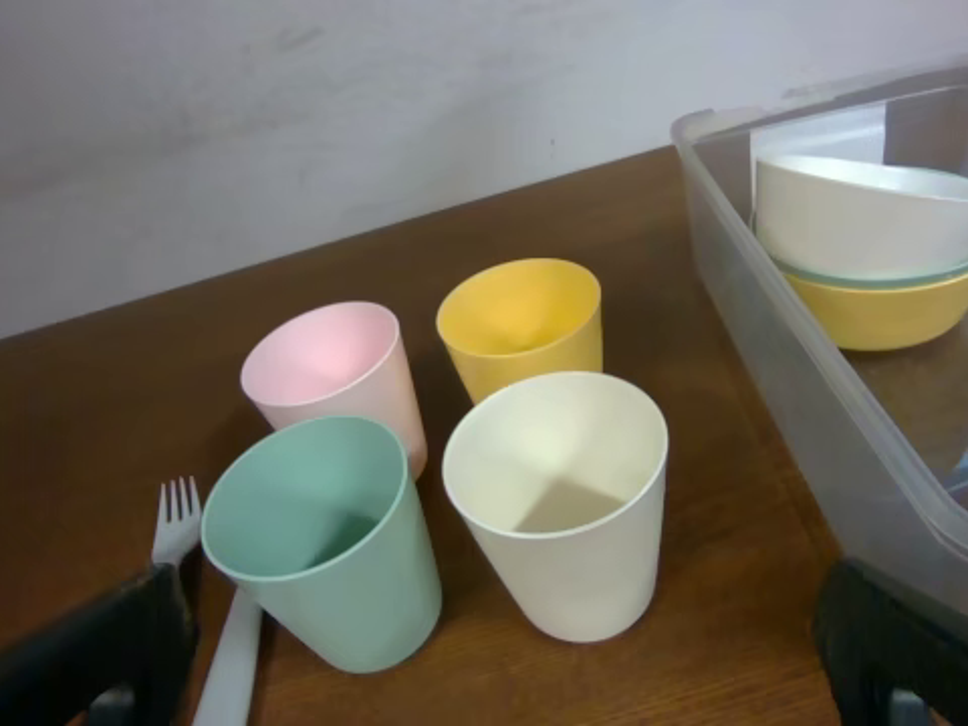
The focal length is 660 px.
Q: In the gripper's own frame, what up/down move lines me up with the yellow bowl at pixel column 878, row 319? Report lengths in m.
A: Down by 0.051 m.
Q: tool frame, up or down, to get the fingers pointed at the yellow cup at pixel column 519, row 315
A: Down.
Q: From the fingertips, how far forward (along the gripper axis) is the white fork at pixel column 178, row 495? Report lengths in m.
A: 0.232 m.
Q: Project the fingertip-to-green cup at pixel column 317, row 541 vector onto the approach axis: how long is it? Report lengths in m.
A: 0.155 m.
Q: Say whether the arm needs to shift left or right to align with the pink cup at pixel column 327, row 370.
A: Left.
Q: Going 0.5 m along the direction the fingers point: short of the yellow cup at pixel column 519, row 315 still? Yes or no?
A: No.
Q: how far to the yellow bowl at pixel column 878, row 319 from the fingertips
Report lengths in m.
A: 0.302 m.
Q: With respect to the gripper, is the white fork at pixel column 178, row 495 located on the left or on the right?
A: Left.
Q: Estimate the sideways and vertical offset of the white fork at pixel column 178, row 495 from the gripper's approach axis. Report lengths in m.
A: Left by 0.192 m and down by 0.160 m.
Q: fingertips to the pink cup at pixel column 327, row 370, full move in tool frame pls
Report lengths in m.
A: Left by 0.096 m, down by 0.080 m and forward by 0.234 m.
